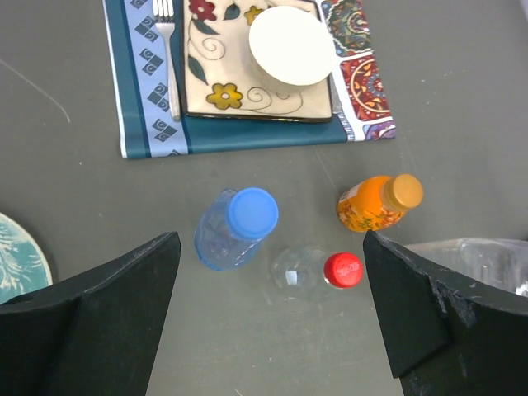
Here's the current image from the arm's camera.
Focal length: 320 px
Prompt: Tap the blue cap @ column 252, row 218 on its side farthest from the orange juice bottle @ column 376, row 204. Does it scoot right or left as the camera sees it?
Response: Right.

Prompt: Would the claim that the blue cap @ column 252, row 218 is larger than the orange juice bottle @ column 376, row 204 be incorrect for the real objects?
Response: Yes.

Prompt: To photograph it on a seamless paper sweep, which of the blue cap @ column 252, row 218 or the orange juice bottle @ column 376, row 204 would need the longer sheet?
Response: The orange juice bottle.

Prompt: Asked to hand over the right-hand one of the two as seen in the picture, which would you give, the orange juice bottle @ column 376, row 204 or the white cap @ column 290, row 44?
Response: The orange juice bottle.

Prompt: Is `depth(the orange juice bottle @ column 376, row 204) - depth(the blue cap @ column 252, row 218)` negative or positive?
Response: Positive.

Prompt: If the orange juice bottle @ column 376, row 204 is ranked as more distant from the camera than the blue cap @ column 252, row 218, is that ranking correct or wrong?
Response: Correct.

